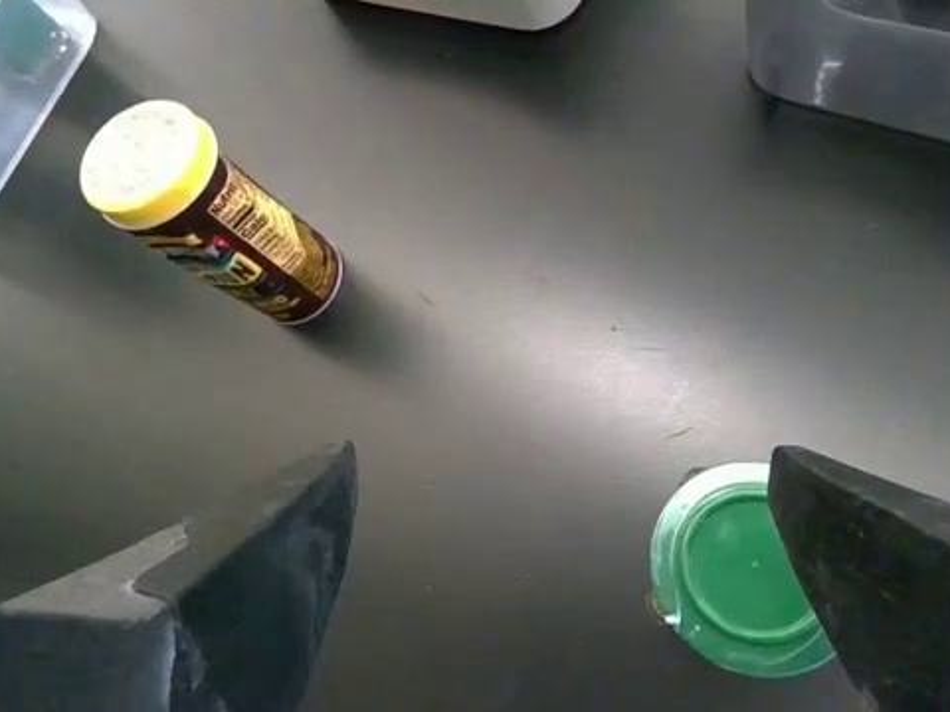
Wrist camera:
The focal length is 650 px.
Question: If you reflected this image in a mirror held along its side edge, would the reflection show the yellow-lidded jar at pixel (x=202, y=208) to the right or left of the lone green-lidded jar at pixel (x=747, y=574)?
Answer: right

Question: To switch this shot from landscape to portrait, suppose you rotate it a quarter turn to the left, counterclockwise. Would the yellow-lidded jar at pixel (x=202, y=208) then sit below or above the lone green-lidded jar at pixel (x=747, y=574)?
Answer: below

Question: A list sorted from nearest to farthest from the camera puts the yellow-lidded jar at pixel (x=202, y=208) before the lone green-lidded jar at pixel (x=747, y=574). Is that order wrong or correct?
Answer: wrong

